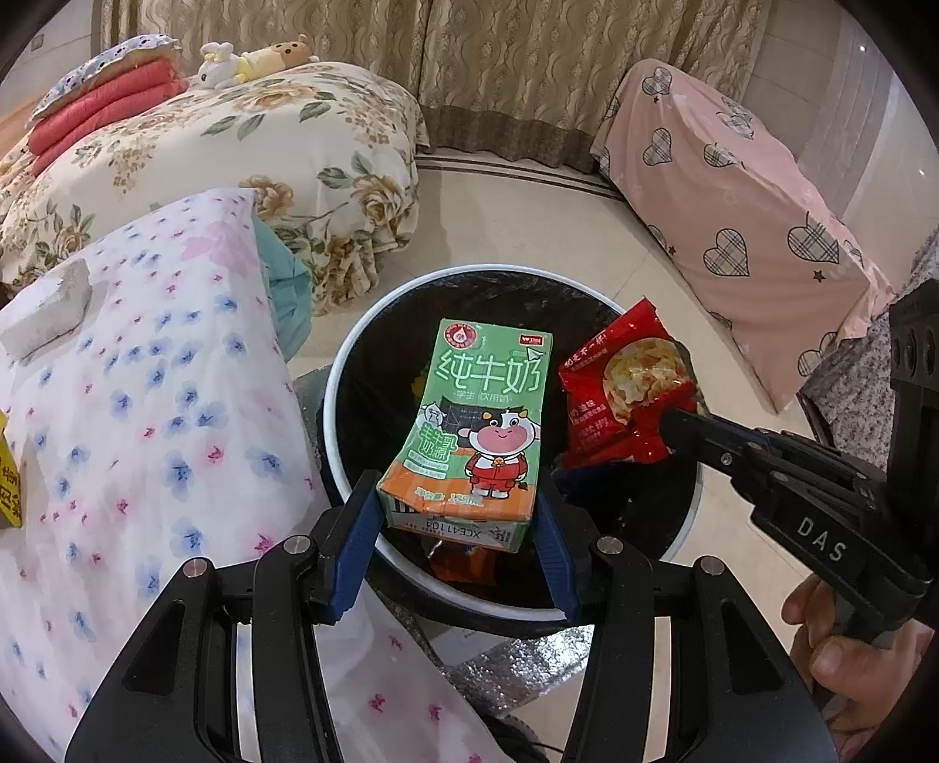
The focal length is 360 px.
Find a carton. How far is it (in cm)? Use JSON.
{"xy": [473, 423], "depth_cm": 11.9}
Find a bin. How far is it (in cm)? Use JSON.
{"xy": [353, 358], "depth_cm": 17.6}
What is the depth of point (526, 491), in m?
0.103
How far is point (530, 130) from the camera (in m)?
1.495
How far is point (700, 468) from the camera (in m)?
0.158
